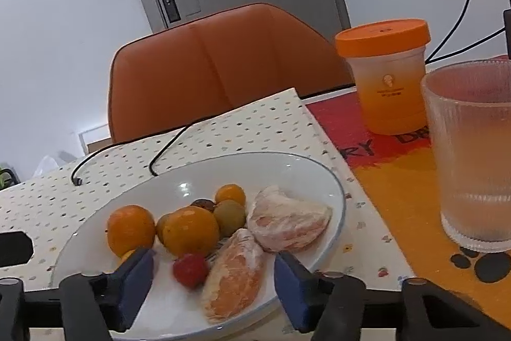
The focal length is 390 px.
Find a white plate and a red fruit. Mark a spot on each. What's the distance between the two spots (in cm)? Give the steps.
White plate: pixel (170, 314), depth ≈ 23.4 cm
Red fruit: pixel (190, 269), depth ≈ 24.3 cm
Gap across the image ≈ 3.1 cm
Depth gap = 24.3 − 23.4 = 0.9 cm
Distance = √(gap across the image² + depth gap²) = √(3.1² + 0.9²) = 3.2 cm
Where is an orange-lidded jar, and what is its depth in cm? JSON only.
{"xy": [385, 52], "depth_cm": 33.2}
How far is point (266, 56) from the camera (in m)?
0.763
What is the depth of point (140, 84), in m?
0.698
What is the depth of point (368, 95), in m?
0.375
